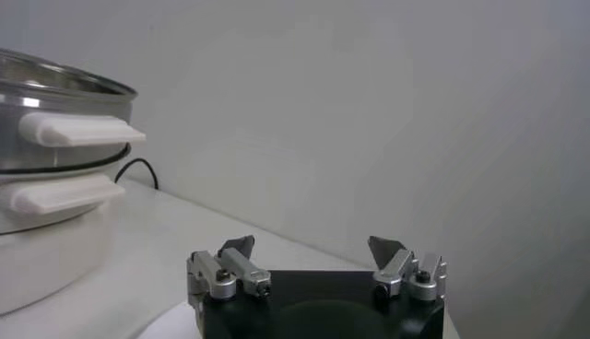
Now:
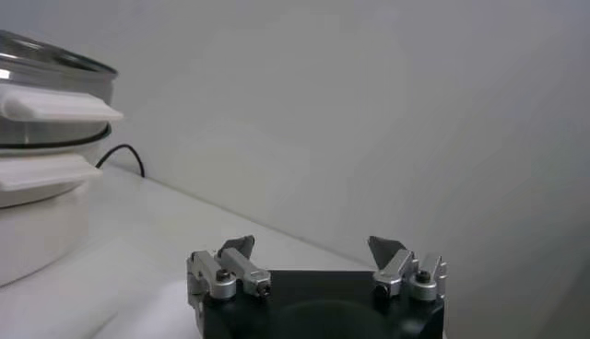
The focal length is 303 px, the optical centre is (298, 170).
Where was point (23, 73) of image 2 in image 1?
[52, 100]
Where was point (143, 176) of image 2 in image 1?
[157, 188]
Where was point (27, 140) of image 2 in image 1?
[55, 163]
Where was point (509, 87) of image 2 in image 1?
[517, 92]
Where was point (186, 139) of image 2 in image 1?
[198, 152]
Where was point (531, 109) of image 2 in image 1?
[540, 114]
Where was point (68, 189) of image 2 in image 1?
[93, 207]
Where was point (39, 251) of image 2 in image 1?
[66, 268]
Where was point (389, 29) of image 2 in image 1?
[396, 40]
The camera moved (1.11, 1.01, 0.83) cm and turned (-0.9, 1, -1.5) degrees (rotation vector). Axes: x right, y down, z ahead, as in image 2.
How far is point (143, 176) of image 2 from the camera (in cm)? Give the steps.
In image 1: (157, 188)
Lens distortion: small
With the camera's turn undone = (157, 188) rotated by (0.9, -1, 1.5) degrees = (150, 180)
Shift in x = 150 - 143 = 7 px, too small to triangulate
Depth by eye ≈ 64.8 cm
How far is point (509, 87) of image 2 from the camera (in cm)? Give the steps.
In image 1: (517, 92)
Lens distortion: small
With the camera's turn undone = (517, 92) rotated by (0.9, -1, 1.5) degrees = (512, 94)
Shift in y = 94 - 87 = 7 px, too small to triangulate
Depth by eye ≈ 48.3 cm
